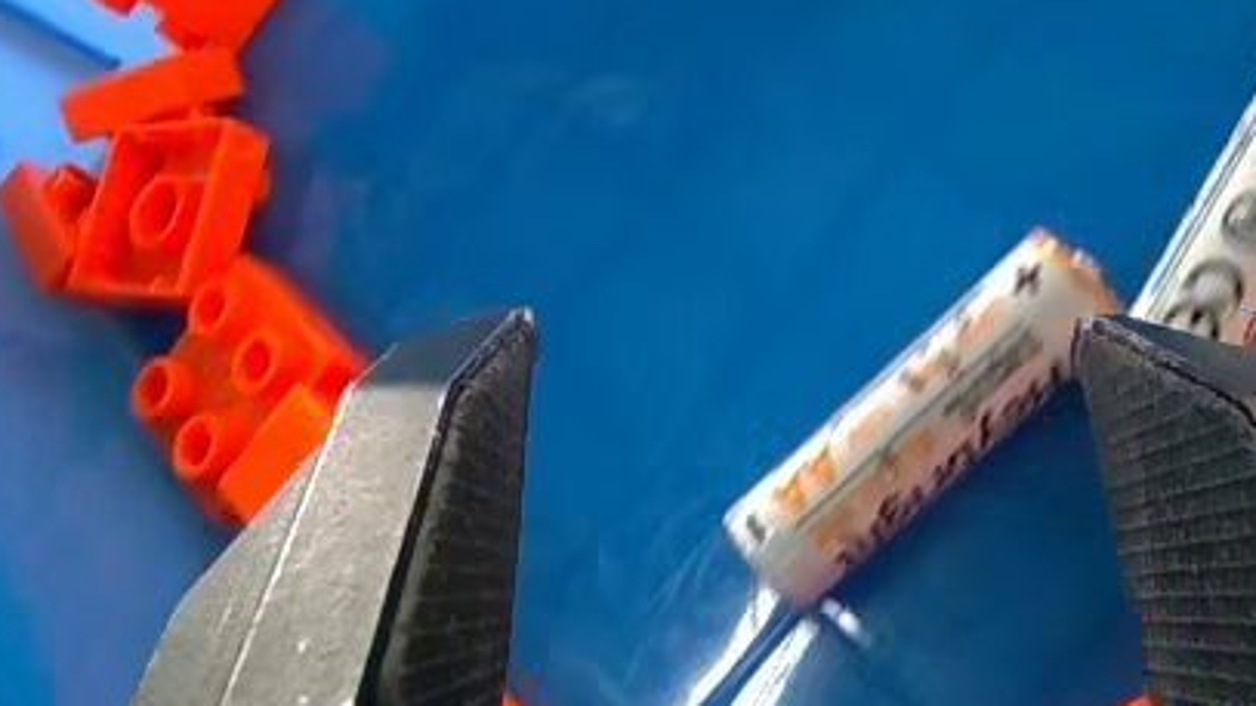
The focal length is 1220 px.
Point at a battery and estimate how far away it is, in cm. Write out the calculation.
Position in the image: (995, 359)
Endpoints: (759, 571), (1094, 265)
Span in the image = sqrt((1094 - 759)**2 + (571 - 265)**2) = 454 px
Actual span ~ 4.9 cm
Distance = focal length * actual span / span in the image = 1220 * 4.9 / 454 = 13.2 cm
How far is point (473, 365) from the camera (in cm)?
8.5
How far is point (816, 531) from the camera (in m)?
0.134
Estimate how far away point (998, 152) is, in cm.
14.5
